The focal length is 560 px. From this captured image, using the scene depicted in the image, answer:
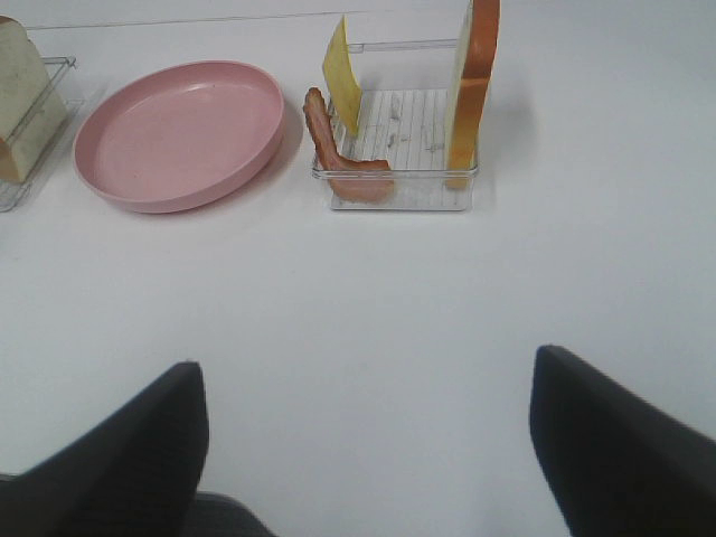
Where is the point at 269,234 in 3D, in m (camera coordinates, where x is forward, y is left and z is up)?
(0.476, 0.075, 0.012)

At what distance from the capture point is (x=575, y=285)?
40.6 cm

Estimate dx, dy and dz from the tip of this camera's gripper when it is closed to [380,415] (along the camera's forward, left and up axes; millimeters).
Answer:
(244, -10, -68)

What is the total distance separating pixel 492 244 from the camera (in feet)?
1.445

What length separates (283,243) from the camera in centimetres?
46.8

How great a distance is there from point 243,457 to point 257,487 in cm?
2.2

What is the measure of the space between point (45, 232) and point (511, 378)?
420 mm

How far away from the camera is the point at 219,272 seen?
0.455 m

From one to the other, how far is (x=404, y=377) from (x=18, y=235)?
14.86 inches

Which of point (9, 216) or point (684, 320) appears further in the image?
point (9, 216)

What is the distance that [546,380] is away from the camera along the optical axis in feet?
0.362

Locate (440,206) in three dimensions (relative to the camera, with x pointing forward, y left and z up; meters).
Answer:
(0.466, -0.069, 0.035)

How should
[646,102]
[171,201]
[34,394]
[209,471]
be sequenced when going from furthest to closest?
[646,102] > [171,201] > [34,394] > [209,471]

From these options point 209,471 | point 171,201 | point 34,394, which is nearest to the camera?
point 209,471

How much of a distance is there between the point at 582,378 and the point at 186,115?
560 mm

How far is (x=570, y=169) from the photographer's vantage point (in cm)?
48.3

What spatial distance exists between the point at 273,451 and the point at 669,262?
308mm

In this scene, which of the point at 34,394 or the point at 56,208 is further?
the point at 56,208

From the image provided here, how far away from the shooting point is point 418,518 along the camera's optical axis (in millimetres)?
318

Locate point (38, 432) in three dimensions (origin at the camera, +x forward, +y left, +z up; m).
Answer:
(0.383, 0.216, -0.125)

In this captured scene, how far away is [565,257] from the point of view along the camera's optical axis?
0.423m

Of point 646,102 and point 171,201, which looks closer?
point 171,201

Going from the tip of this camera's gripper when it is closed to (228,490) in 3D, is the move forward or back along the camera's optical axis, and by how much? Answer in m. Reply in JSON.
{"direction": "forward", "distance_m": 0.226}

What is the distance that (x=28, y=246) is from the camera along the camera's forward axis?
500mm

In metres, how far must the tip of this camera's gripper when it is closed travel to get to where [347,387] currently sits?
0.266

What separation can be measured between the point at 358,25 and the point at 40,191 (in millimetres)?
397

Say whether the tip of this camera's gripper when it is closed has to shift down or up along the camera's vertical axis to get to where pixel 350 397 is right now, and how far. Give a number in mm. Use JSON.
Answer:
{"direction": "down", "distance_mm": 60}
